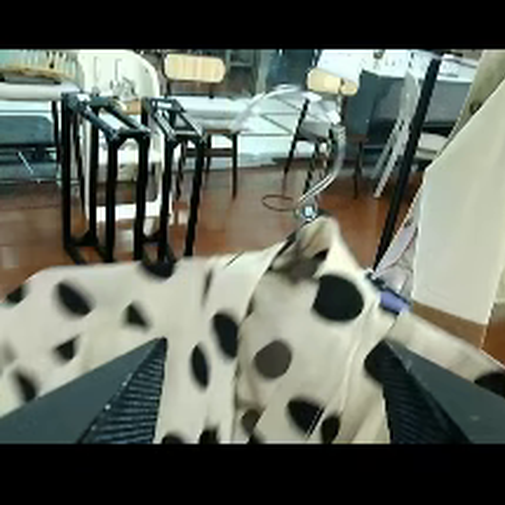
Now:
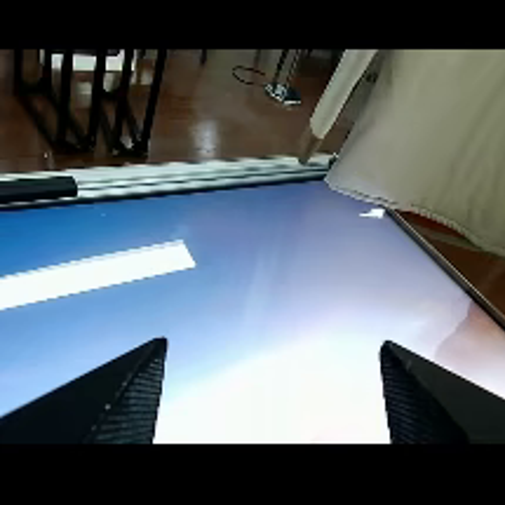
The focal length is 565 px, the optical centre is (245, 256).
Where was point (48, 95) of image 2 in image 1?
[94, 245]
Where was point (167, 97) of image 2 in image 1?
[204, 232]
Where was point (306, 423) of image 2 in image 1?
out of view
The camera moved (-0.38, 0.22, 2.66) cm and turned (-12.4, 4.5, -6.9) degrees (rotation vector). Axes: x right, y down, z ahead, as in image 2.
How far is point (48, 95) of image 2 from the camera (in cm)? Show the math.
Match in image 1: (94, 245)
Lens distortion: small
Without the rotation = (94, 245) rotated by (12.4, -4.5, 6.9) degrees = (50, 96)
Parallax in x = 50 - 48 = 2 px, too small to triangulate
Depth ~ 249.3 cm
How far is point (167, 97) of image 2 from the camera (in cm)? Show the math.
Match in image 1: (204, 232)
Lens distortion: small
Without the rotation = (204, 232) rotated by (12.4, -4.5, 6.9) degrees = (168, 98)
Parallax in x = 168 - 167 = 1 px, too small to triangulate
Depth ~ 290.0 cm
